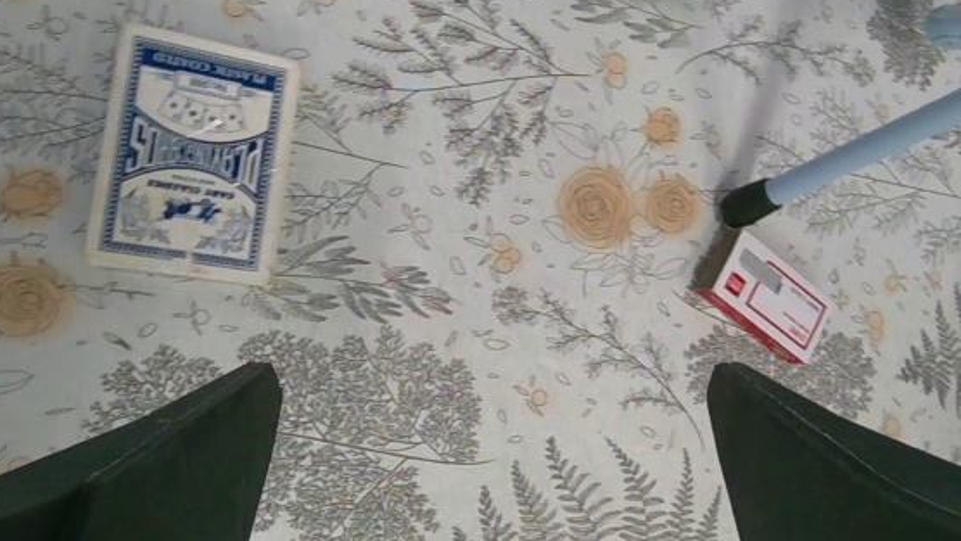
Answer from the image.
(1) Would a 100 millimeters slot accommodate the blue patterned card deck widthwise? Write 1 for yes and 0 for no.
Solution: 1
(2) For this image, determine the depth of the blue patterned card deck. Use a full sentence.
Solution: The camera sees the blue patterned card deck at a depth of 278 millimeters.
